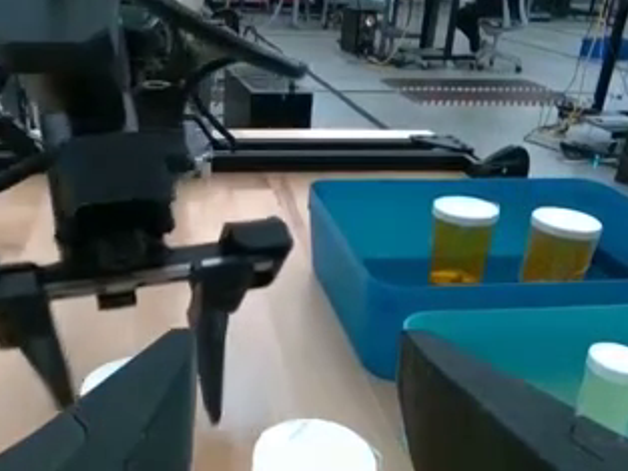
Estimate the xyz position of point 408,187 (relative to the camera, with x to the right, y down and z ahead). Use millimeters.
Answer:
(72, -38, 520)

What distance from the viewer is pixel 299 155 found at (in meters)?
0.709

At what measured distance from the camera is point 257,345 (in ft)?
1.318

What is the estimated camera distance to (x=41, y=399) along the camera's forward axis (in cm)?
33.6

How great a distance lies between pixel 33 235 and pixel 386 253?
0.969 ft

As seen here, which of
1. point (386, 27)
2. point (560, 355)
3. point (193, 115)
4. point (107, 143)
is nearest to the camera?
point (107, 143)

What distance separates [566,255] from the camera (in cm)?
45.4

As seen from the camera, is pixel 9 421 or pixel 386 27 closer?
pixel 9 421

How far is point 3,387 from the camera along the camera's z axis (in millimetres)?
340

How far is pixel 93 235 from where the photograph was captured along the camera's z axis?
289 millimetres

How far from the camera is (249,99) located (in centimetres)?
224.8

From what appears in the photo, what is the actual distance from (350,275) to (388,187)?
13.3cm

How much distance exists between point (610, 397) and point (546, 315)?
53 millimetres

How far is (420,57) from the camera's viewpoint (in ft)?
14.548

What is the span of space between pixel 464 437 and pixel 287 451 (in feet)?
0.536

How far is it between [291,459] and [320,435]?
1.7cm

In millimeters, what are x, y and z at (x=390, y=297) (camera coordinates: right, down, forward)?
(41, 35, 367)

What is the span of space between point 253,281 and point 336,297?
123 mm

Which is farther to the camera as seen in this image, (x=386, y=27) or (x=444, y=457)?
(x=386, y=27)

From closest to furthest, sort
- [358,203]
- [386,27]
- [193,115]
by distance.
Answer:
[358,203], [193,115], [386,27]

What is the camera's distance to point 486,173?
726mm

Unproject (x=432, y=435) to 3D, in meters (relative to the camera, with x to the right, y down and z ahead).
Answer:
(0.016, 0.028, 0.091)

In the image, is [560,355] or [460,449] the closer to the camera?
[460,449]
